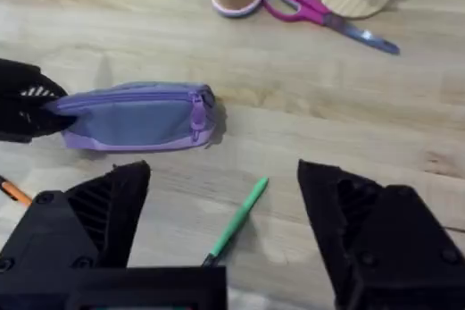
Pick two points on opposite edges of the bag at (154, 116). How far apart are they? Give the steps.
Real span ≈ 16.5 cm
Edge pixels: (76, 116), (214, 116)
Span in the image = 214 - 76 = 138 px
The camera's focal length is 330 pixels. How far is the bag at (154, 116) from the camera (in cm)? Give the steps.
Depth = focal length · real span / span in the image = 330 · 16.5 / 138 = 39.5 cm
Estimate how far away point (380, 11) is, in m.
0.45
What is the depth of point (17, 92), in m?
0.37
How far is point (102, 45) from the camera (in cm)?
52.5
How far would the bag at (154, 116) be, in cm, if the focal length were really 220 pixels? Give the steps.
Depth = focal length · real span / span in the image = 220 · 16.5 / 138 = 26.3 cm
